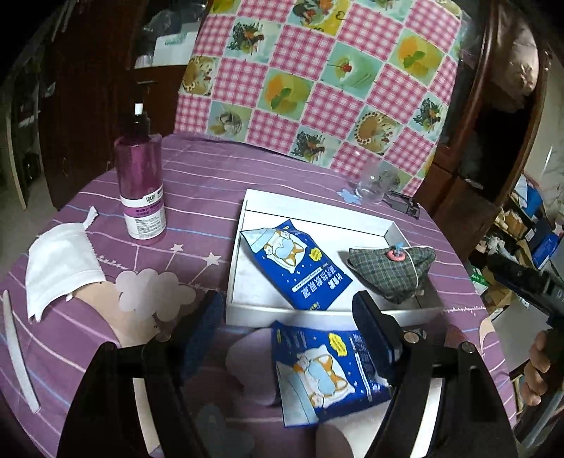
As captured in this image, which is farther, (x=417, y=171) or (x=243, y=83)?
(x=417, y=171)

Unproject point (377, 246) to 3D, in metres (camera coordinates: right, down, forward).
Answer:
(0.158, 0.017, 0.355)

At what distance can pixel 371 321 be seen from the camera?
0.295 ft

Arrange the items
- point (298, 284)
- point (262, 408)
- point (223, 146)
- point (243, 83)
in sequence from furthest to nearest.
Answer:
point (223, 146)
point (243, 83)
point (298, 284)
point (262, 408)

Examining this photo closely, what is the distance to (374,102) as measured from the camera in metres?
0.42

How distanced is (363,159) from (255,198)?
38.3 cm

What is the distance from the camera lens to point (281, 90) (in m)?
0.44

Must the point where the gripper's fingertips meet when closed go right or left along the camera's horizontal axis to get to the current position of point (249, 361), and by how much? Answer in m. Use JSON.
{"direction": "left", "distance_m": 0.031}

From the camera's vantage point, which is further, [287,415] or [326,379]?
[326,379]

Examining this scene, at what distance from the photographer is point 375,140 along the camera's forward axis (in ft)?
1.64

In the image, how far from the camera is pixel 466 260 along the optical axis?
2.771 feet

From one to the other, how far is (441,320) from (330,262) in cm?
20.8

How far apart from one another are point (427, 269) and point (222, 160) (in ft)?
1.55

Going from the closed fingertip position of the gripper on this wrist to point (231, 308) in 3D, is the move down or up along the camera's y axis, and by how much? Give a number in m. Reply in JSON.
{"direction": "down", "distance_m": 0.026}

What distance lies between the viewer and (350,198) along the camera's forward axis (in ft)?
1.57

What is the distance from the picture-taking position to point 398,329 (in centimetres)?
7.8

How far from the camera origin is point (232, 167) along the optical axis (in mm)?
454

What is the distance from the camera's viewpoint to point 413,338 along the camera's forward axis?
0.07 m

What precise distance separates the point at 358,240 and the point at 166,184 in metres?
0.36

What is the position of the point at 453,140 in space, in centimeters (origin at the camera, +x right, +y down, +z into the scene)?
(52.9, -30.5, 48.3)

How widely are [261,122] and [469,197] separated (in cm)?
75.3

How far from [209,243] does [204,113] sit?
1.435ft

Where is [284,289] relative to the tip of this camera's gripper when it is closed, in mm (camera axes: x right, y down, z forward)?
(-2, 21, 94)

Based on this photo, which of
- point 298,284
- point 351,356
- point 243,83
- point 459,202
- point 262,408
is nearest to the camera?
point 262,408

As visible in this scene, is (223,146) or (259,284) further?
(223,146)

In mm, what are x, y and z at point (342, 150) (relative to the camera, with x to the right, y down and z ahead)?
(150, -234, 545)

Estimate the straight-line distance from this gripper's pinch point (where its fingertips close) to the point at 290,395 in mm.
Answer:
83
